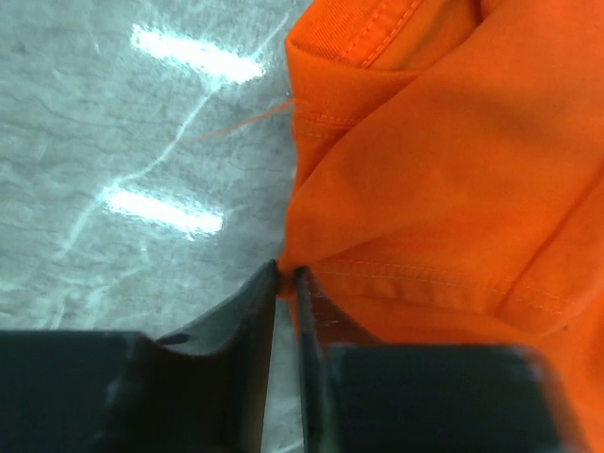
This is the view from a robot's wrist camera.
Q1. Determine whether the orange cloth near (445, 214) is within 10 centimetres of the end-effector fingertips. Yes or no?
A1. yes

